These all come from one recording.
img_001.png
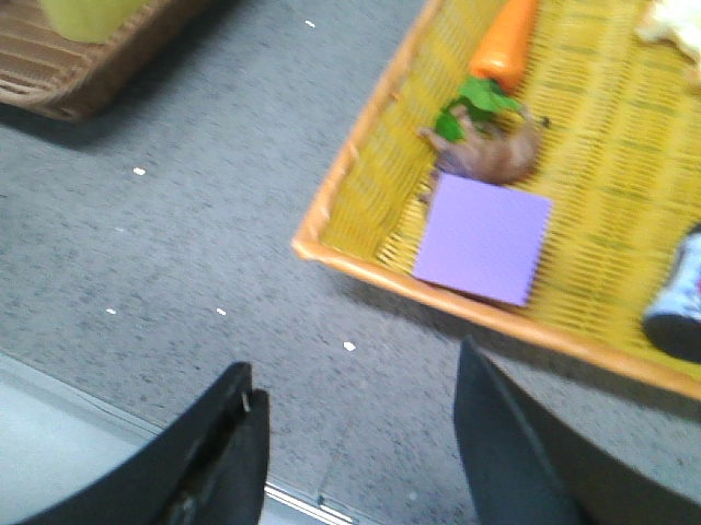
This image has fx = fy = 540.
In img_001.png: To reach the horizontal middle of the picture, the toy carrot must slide left.
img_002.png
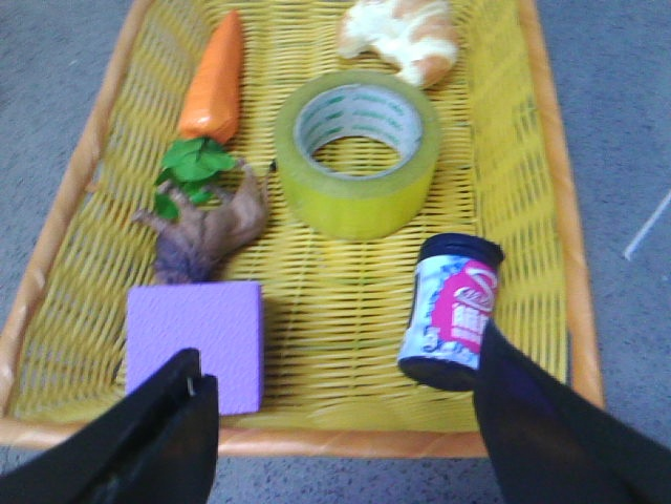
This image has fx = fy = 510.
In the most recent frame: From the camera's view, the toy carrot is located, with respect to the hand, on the left.
